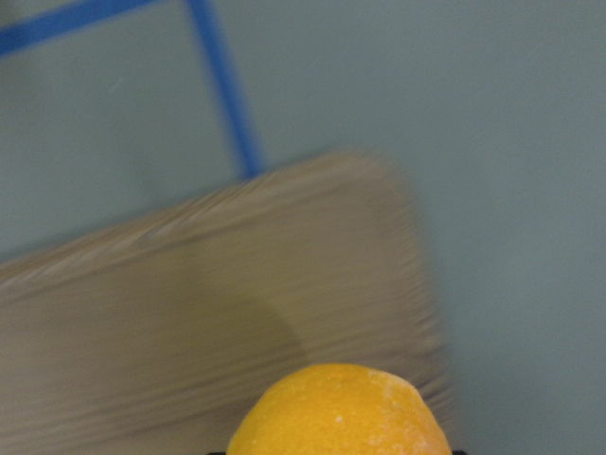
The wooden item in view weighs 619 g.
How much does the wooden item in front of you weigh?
619 g
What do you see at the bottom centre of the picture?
A rounded, shiny orange object that looks like a piece of fruit.
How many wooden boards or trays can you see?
One.
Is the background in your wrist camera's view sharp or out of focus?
The background is blurry and out of focus.
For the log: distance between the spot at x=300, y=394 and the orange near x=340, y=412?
roughly 1.6 cm
